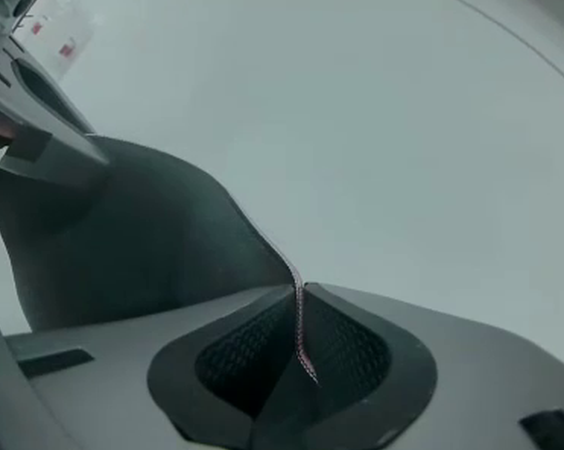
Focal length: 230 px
**What depth would a depth sensor at the camera report for the point near (432, 84) (mm)?**
473 mm

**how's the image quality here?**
it's a bit soft and hazy, with dull, greenish-grey lighting.

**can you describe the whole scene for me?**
a gripper with dark textured pads reaches in from the bottom and has the edge of a thin, dark grey-green sheet-like thing between its fingers. behind it is a big, plain pale surface with a thin curved line near the top right. part of some grey equipment and a pale patch with red marks show at the upper left.

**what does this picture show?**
it shows a gripper pinching the edge of a dark, thin sheet-like item in front of a plain pale surface.

